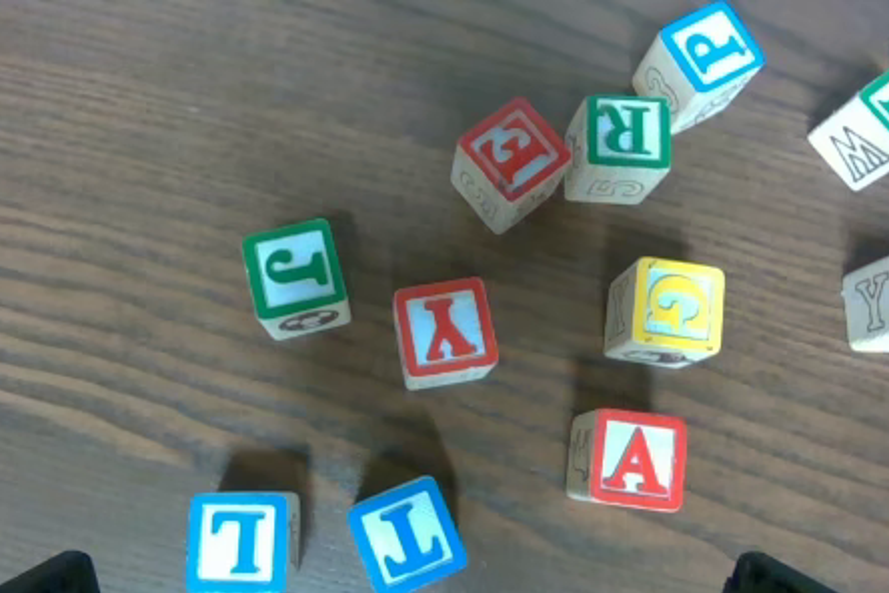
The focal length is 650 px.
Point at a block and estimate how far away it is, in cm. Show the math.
Position in the image: (511, 163)
Endpoints: (467, 199), (551, 129)
Span in pixels = sqrt((551 - 467)**2 + (199 - 129)**2) = 109 px
True span ~ 3.8 cm
Distance from the camera = focal length * true span / span in pixels = 650 * 3.8 / 109 = 22.7 cm
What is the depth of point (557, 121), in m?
0.26
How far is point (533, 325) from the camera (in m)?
0.24
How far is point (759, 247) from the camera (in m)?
0.25
